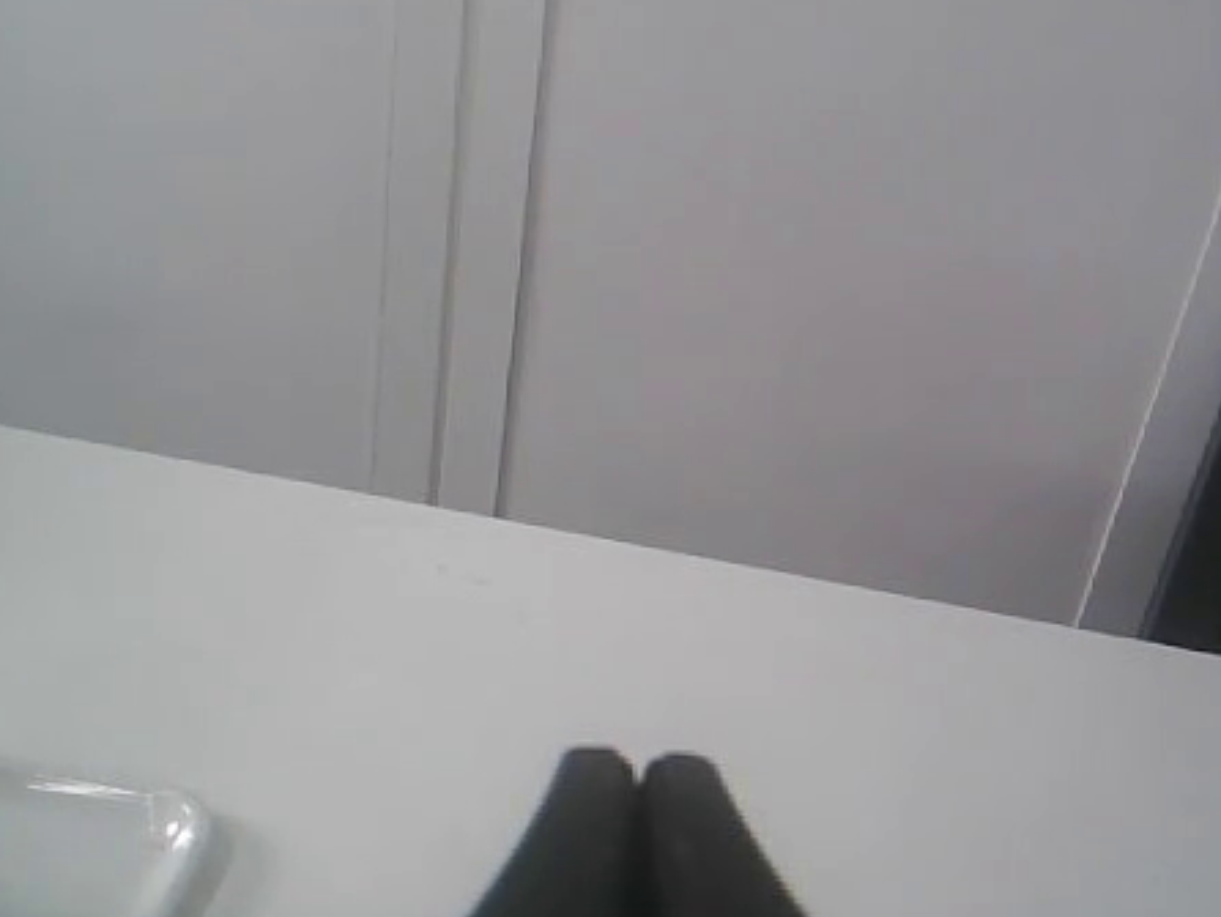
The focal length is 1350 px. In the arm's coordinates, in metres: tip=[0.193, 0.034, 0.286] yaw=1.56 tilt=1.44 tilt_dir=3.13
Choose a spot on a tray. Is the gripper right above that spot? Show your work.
Tray: pixel (97, 912)
Where the gripper would land: below the image
Offset right in the image ≈ -0.169 m
Offset up in the image ≈ 0.271 m
Image right, in the arm's axes = (cos(yaw), sin(yaw)) = (cos(1.56), sin(1.56)) = (0.011, 1.000)
Image up, in the arm's axes = (-sin(yaw), cos(yaw)) = (-1.000, 0.011)
Move = offset right · image right + offset up · image up = -0.169 · (0.011, 1.000) + 0.271 · (-1.000, 0.011) = (-0.273, -0.166) m
New position = tip + move = (0.193, 0.034) + (-0.273, -0.166) = (-0.080, -0.132) m
Distance to move = √((-0.273)² + (-0.166)²) = 0.320 m
Lined up (within 0.02 m)? 0.320 ≥ 0.02, so no
